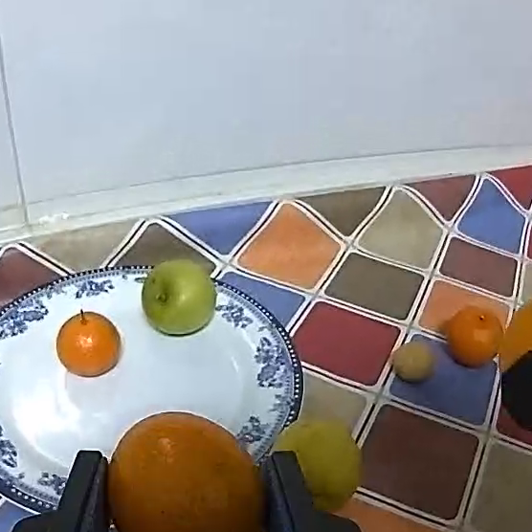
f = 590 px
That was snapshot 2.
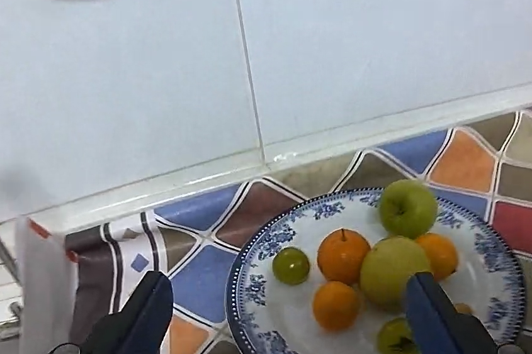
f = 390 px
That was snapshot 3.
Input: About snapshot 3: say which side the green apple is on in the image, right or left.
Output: right
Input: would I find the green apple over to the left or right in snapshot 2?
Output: left
